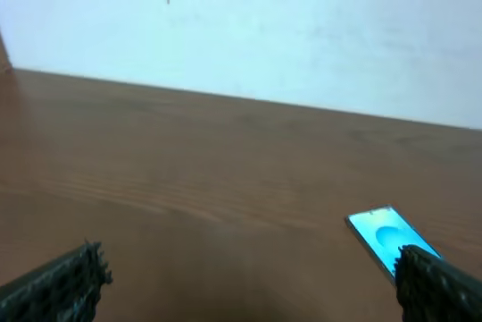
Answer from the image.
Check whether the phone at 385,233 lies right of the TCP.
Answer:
Yes.
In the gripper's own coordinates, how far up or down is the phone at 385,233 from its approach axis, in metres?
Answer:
0.141 m down.
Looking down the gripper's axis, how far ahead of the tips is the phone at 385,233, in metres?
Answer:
~0.184 m.
